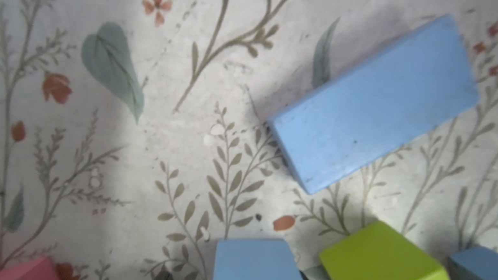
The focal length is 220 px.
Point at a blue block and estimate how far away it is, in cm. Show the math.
Location: (411, 87)
Endpoints: (357, 67), (399, 145)
Apparent span = √((399 - 357)² + (145 - 67)²) = 89 px
Actual span ≈ 3.0 cm
Distance = focal length × actual span / apparent span = 220 × 3.0 / 89 = 7.4 cm
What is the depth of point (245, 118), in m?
0.082
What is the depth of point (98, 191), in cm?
8.7
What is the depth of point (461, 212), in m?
0.087
